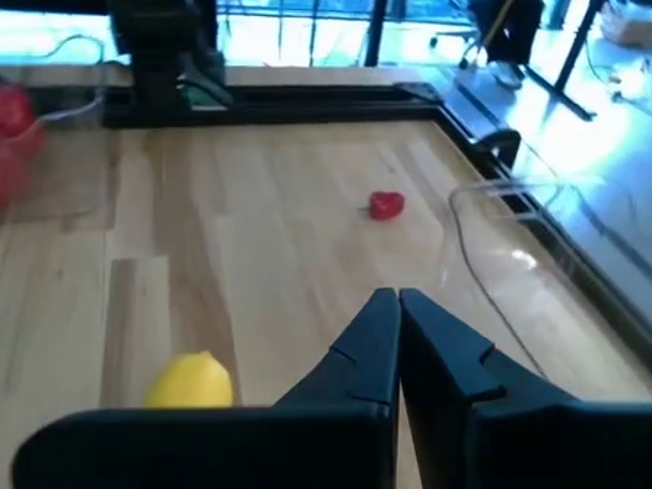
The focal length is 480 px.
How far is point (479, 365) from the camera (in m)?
0.069
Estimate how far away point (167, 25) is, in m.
0.489
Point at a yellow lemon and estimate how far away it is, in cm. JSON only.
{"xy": [191, 386], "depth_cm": 27.2}
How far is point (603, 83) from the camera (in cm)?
347.8
